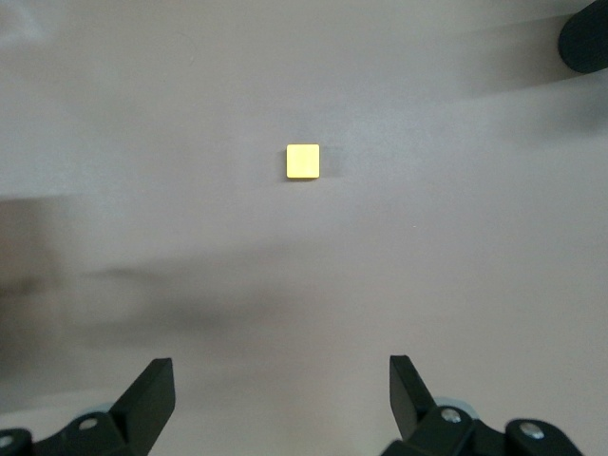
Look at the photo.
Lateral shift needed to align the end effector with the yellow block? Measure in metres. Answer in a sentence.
Laterally, the yellow block lies away from the gripper tips by 0.009 m right.

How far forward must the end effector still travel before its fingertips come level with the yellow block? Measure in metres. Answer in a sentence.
Moving straight along its axis, the tool tip reaches the level of the yellow block after 0.428 m.

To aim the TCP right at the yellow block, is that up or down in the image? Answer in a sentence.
Seen from the hand camera, aiming at the yellow block calls for a shift up.

